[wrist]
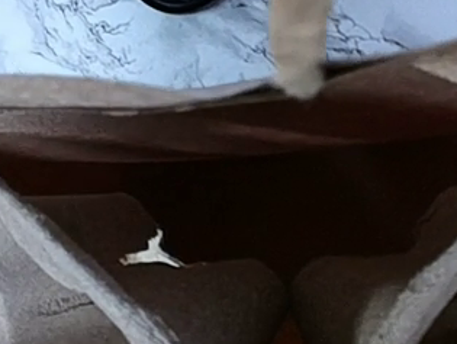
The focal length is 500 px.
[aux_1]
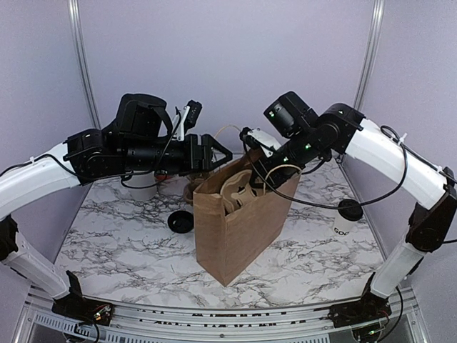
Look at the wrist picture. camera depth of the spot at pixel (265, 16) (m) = 0.362
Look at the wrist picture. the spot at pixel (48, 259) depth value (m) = 0.079
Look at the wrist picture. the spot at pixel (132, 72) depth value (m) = 0.382
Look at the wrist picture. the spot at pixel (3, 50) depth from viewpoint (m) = 0.410
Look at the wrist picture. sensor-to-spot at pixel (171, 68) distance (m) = 0.375
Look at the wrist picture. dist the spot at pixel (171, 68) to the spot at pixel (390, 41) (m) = 0.166
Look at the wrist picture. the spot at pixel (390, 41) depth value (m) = 0.343
